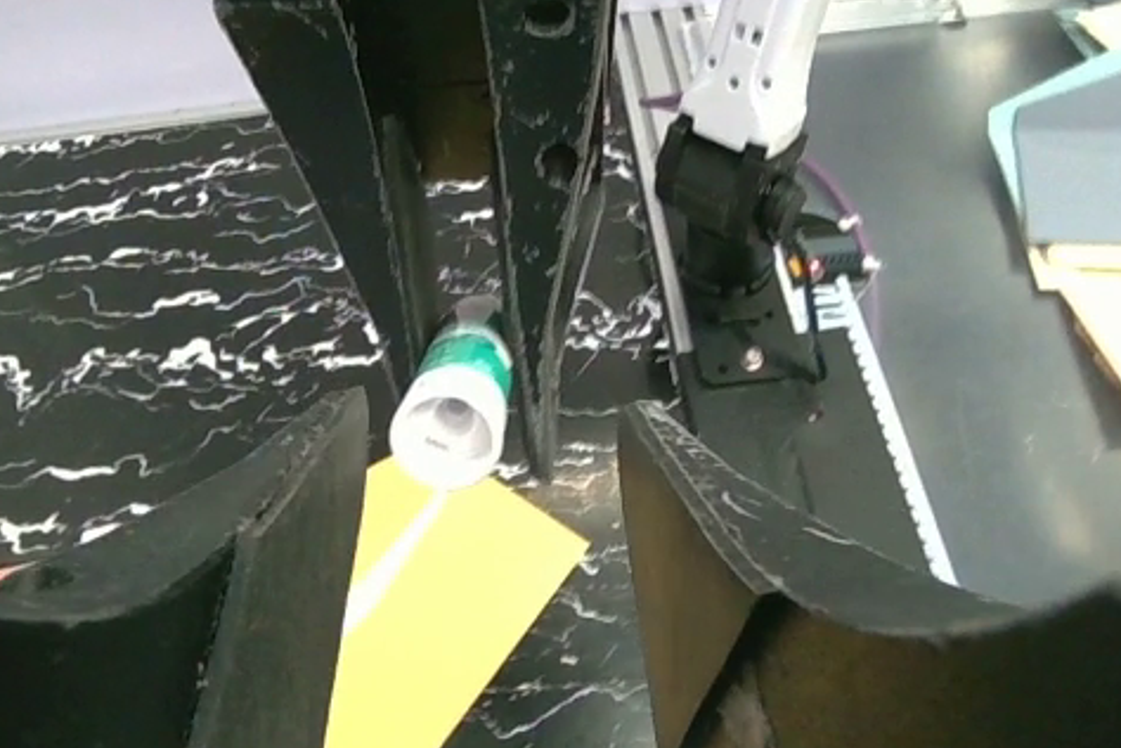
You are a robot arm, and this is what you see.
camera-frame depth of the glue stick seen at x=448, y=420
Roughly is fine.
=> roughly 0.16 metres
